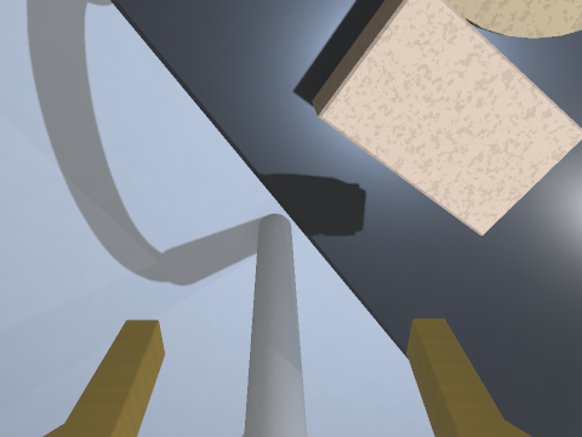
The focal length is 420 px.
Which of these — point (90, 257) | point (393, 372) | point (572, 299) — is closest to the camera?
point (572, 299)

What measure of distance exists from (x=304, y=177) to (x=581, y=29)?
3.59 inches

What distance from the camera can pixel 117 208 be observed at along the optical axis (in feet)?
3.623

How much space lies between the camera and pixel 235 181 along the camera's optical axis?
1.082m

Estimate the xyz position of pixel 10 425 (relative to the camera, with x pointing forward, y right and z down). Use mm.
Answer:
(1468, -988, 727)

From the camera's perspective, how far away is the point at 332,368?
4.590 ft

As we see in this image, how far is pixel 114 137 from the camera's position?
3.343 ft

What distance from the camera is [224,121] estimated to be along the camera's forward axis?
0.132 metres

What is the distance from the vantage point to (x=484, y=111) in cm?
11.2

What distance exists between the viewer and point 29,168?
3.432 feet

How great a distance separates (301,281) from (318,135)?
1.118 m

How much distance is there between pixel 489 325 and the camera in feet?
0.573

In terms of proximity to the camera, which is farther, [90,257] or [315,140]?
[90,257]

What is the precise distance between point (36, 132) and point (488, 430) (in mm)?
1161

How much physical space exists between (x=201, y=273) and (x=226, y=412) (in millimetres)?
591

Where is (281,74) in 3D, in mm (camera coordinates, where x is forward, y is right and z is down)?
(126, -3, -43)
